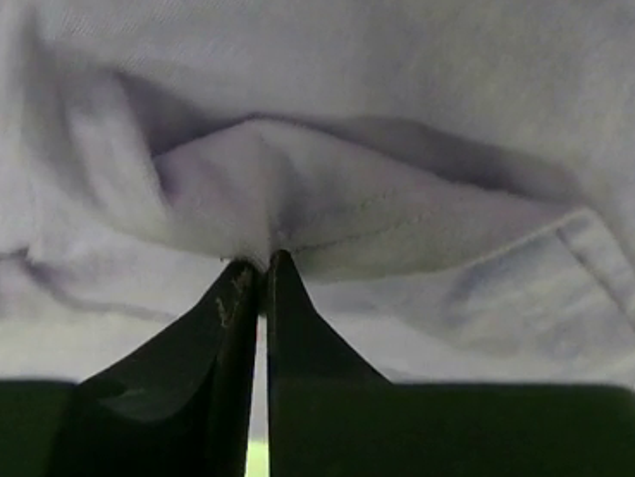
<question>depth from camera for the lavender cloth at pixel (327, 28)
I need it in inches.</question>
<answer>~5 inches</answer>
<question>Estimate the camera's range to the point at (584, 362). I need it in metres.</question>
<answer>~0.19 metres</answer>
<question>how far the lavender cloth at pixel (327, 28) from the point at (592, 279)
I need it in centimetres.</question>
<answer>~9 centimetres</answer>
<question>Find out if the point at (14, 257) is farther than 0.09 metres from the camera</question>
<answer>yes</answer>
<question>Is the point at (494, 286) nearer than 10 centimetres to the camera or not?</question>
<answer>no</answer>
